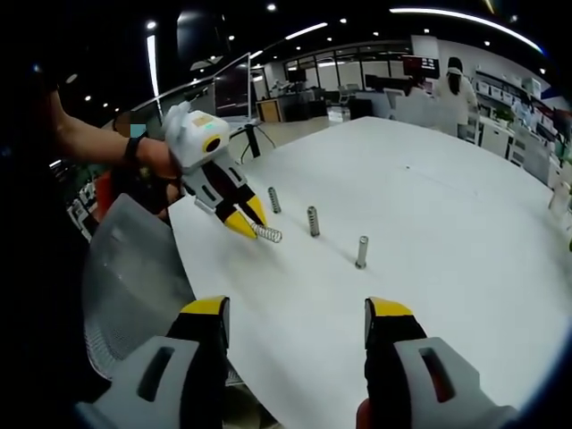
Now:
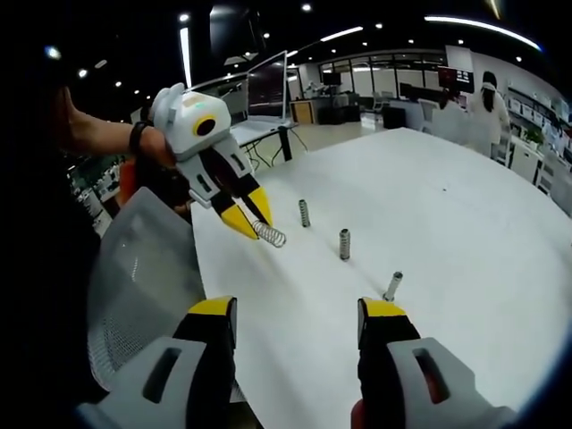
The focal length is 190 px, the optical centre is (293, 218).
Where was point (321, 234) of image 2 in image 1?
[291, 217]
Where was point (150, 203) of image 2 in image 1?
[131, 208]
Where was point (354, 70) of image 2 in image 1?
[319, 65]
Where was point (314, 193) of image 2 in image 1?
[284, 184]
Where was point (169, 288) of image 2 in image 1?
[156, 285]
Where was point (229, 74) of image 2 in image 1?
[195, 79]
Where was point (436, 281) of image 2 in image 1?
[407, 247]
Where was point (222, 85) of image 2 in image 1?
[189, 91]
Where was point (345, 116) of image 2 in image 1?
[311, 111]
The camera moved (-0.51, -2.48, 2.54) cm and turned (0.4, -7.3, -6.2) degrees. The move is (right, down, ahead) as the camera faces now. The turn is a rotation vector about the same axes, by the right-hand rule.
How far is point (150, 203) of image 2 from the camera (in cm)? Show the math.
Same point in image 1: (131, 208)
Lens distortion: too large to triangulate
Depth ≈ 35.2 cm
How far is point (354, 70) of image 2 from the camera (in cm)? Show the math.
Same point in image 1: (319, 65)
Lens distortion: too large to triangulate
Depth ≈ 428.7 cm
